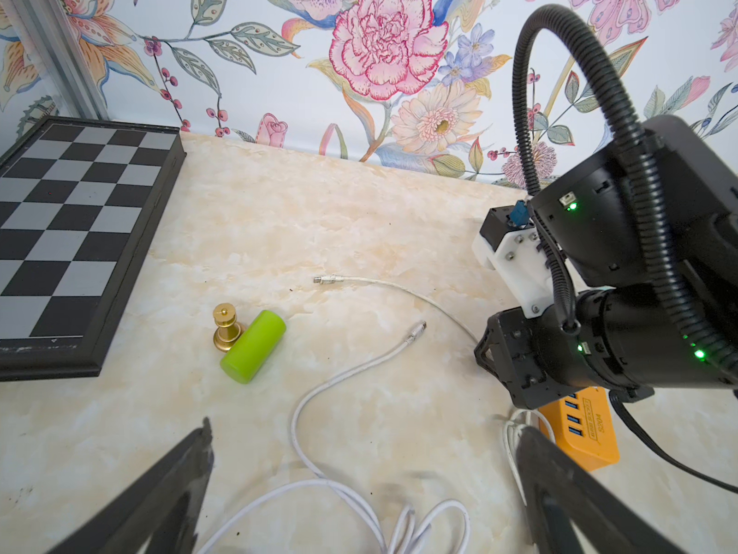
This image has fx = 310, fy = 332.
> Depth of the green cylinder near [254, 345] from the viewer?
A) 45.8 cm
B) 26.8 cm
B
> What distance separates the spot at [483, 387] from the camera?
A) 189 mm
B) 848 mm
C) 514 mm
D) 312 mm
D
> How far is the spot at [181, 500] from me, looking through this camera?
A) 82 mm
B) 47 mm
A
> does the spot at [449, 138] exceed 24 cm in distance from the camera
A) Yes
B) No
A
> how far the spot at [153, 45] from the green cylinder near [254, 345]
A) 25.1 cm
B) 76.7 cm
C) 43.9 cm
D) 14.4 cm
C
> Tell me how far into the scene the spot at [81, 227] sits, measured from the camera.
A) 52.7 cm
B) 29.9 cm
B
